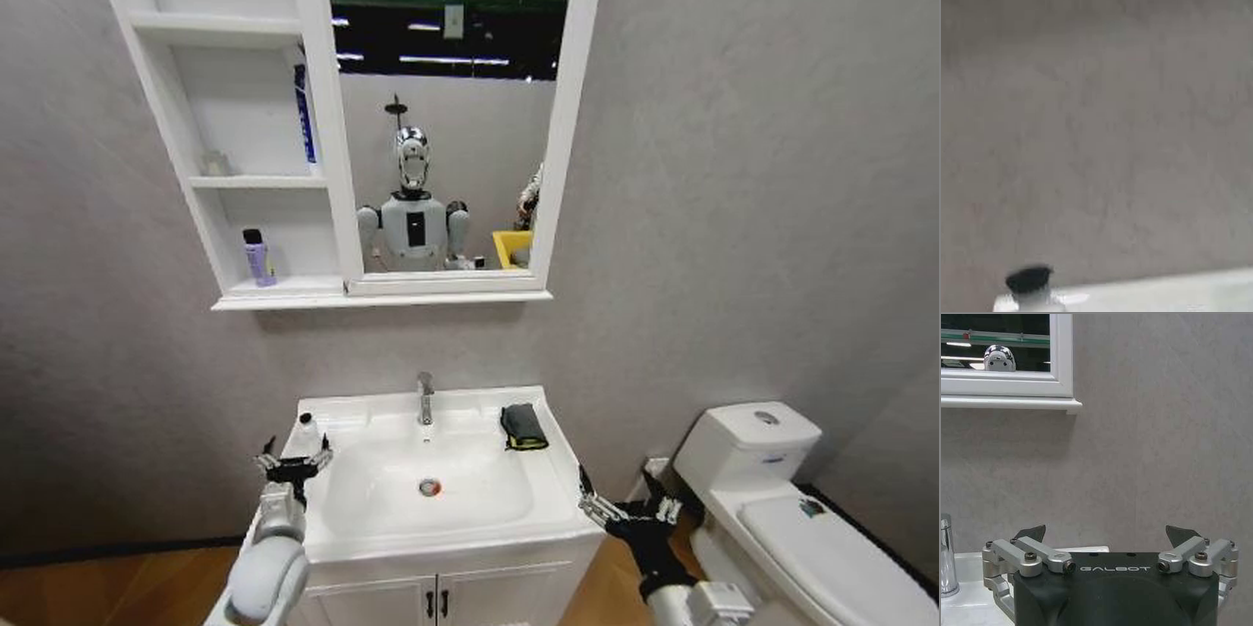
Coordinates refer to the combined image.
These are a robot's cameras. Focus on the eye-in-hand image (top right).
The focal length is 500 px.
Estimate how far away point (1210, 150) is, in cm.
44.5
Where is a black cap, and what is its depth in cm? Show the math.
Location: (1029, 278)
Endpoints: (1007, 287), (1050, 273)
Size in pixels = sqrt((1050 - 1007)**2 + (287 - 273)**2) = 45 px
True size ~ 3.0 cm
Depth = focal length * true size / size in pixels = 500 * 3.0 / 45 = 33.3 cm
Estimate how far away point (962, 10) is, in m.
0.450
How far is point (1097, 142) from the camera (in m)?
0.460
